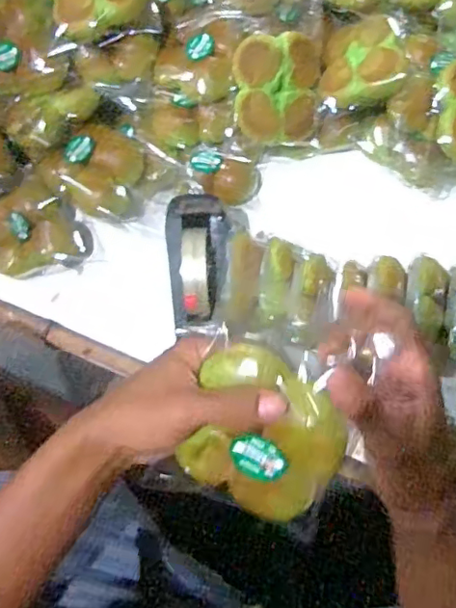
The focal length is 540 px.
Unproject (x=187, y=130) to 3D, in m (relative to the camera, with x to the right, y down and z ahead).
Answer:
(-0.050, -0.220, 0.674)

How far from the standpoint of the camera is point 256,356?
1.198ft

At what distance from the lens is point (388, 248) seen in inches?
28.14

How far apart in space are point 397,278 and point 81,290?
400 millimetres

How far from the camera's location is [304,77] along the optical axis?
627 millimetres

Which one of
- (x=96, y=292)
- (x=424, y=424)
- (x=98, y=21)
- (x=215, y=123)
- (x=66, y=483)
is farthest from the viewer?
(x=96, y=292)

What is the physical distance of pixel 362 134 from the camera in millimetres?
667

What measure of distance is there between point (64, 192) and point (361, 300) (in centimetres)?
43.9

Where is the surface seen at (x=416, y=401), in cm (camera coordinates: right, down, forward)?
(12.1, 6.2, 34.4)

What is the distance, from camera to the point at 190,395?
366 millimetres

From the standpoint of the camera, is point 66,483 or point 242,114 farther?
point 242,114

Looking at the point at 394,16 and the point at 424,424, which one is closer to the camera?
the point at 424,424

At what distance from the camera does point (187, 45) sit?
2.067 ft

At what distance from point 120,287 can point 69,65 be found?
0.283 metres

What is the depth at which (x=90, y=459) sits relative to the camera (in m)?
0.372

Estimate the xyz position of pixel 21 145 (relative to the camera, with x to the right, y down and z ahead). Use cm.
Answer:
(-25.1, -19.6, 66.9)

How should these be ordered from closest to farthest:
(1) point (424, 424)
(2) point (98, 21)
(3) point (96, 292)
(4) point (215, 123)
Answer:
1. (1) point (424, 424)
2. (2) point (98, 21)
3. (4) point (215, 123)
4. (3) point (96, 292)

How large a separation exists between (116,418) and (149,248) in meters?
0.403

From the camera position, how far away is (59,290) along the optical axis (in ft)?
2.341

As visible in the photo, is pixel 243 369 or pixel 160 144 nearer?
pixel 243 369

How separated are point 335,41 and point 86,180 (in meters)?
0.355

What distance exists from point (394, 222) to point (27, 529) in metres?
0.552

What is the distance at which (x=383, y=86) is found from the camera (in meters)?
0.594
